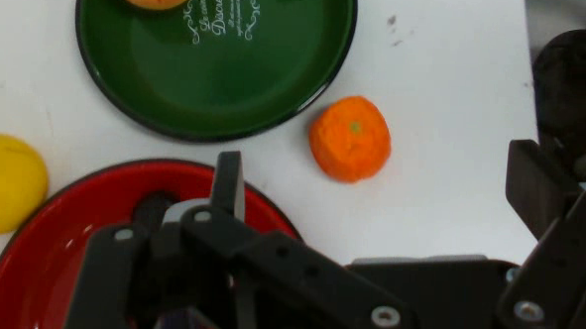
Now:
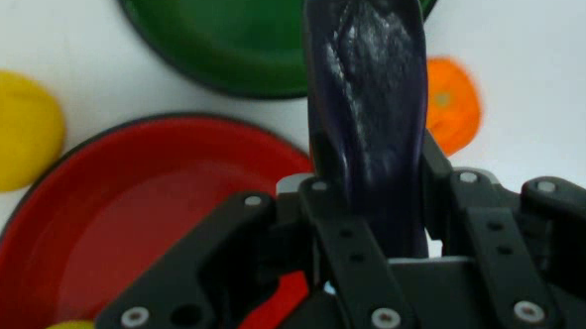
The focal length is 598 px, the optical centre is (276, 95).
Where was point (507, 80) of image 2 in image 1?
[407, 115]
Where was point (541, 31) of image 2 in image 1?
[430, 75]
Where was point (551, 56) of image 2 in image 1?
[440, 94]
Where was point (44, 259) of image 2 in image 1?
[30, 294]
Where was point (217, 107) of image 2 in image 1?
[175, 154]
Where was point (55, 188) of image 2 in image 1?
[39, 229]
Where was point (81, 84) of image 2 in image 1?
[61, 144]
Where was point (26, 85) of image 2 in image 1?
[15, 144]
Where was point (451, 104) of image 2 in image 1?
[358, 132]
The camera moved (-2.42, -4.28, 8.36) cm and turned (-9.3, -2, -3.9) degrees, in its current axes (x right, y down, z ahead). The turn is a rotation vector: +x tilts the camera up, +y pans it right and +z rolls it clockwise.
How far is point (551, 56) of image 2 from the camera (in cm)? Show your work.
In image 1: (440, 94)
Lens distortion: small
Corrected for the turn = (440, 94) rotated by (9.3, 2, 3.9) degrees = (468, 8)
Parallax in x = 468 - 551 = -83 px
Pixels from centre = 468 - 276 = 192 px
Depth = (focal length * move right - pixels from centre * move ahead) / parallax = (598 * (-2.42) - 192 * 8.36) / (-83) = (-1447.16 - 1605.12) / (-83) = -3052.28 / (-83) = 36.8 cm
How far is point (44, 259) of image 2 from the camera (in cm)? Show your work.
In image 1: (30, 294)
Lens distortion: small
Corrected for the turn = (30, 294) rotated by (9.3, 2, 3.9) degrees = (54, 174)
Parallax in y = 174 - 259 = -85 px
Pixels from centre = 174 - 95 = 79 px
Depth = (focal length * move down - pixels from centre * move ahead) / parallax = (598 * (-4.28) - 79 * 8.36) / (-85) = (-2559.44 - 660.44) / (-85) = -3219.88 / (-85) = 37.9 cm
